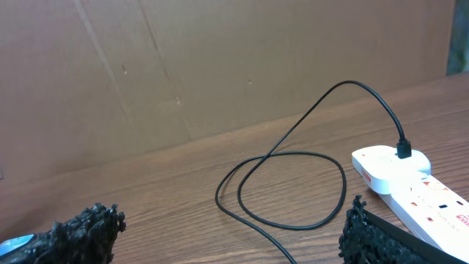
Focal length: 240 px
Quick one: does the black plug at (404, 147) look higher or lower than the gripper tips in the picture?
Higher

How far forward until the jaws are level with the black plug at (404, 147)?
Around 20.6 centimeters

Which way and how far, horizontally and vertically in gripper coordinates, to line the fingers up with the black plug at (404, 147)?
Right 22.8 centimeters, then down 7.9 centimeters

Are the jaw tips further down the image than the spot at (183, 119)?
Yes

